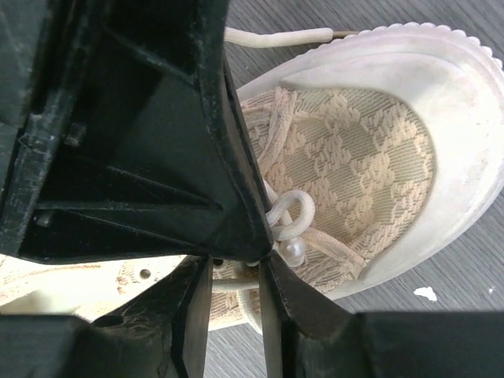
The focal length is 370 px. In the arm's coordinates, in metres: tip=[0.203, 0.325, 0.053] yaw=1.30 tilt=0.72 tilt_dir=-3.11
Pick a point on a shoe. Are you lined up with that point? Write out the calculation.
Shoe: at (383, 121)
Where the gripper would land, going straight down: (256, 229)
Gap right in the picture ≈ 0.053 m
Gap up in the picture ≈ 0.051 m
Picture right, in the arm's axes = (cos(yaw), sin(yaw)) = (cos(1.30), sin(1.30)) = (0.267, 0.964)
Picture up, in the arm's axes = (-sin(yaw), cos(yaw)) = (-0.964, 0.267)
Move = gap right × picture right + gap up × picture up = 0.053 × (0.267, 0.964) + 0.051 × (-0.964, 0.267) = (-0.035, 0.065) m
Goal = tip + move = (0.203, 0.325) + (-0.035, 0.065) = (0.168, 0.390) m
Distance to move = √((-0.035)² + 0.065²) = 0.074 m
Lined up (within 0.02 m)? 0.074 ≥ 0.02, so no
